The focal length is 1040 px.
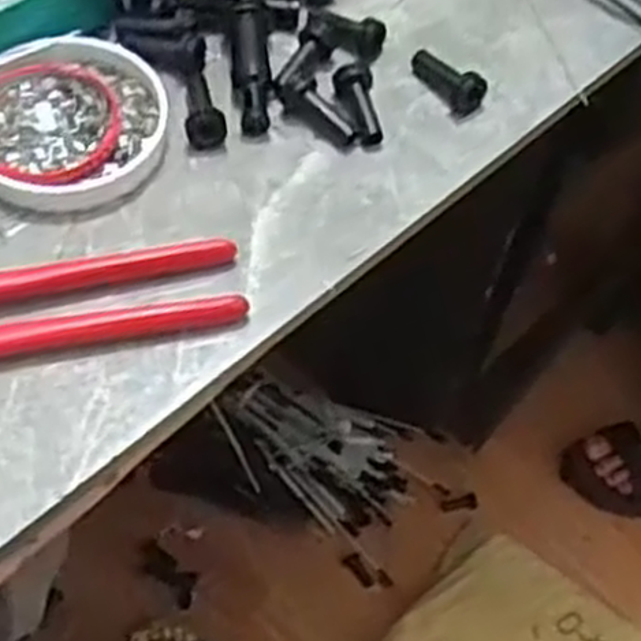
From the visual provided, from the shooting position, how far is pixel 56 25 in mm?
488

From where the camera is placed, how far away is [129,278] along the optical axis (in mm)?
424

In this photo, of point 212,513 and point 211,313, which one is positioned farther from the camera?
point 212,513

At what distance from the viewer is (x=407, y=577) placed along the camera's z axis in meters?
1.197

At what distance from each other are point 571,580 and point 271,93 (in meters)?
0.904

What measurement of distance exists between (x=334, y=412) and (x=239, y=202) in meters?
0.780

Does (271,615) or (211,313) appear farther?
(271,615)

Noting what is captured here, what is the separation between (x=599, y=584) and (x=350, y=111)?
902 mm

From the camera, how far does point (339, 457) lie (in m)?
1.188

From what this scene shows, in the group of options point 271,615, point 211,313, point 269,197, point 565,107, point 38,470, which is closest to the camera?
point 38,470

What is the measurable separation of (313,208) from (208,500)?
32.21 inches

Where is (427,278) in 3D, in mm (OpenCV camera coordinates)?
(118, -47, 1162)

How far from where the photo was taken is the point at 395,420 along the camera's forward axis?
1.253 m

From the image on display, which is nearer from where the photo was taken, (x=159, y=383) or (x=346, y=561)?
(x=159, y=383)

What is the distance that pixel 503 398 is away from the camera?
1200 millimetres

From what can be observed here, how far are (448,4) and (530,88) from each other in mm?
68

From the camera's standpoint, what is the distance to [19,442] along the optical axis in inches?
14.95

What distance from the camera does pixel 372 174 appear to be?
18.40 inches

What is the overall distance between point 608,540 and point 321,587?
0.345 metres

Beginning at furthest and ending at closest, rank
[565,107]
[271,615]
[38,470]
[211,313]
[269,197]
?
1. [271,615]
2. [565,107]
3. [269,197]
4. [211,313]
5. [38,470]

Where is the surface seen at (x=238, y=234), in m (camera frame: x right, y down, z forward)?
(-0.035, -0.036, 0.439)

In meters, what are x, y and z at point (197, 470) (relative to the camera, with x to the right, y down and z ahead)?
(-0.145, 0.177, 1.222)

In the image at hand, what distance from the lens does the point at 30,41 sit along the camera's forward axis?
0.476 m
